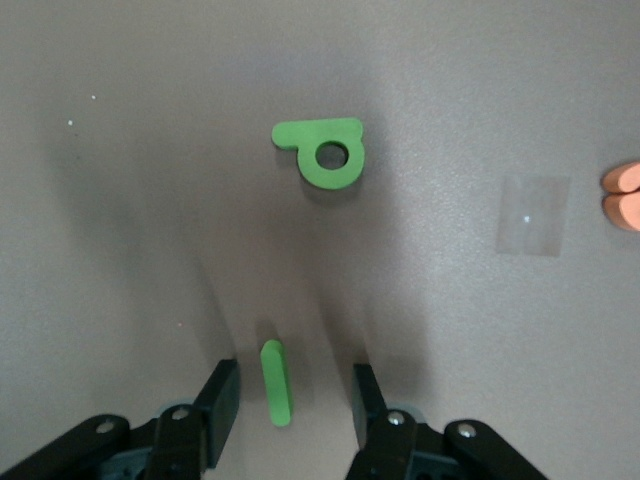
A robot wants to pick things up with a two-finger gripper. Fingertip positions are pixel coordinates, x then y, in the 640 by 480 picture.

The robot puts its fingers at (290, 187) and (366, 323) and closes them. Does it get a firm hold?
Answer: No

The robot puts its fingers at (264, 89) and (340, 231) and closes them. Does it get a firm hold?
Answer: Yes

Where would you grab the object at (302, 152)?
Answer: [[316, 90], [319, 218]]

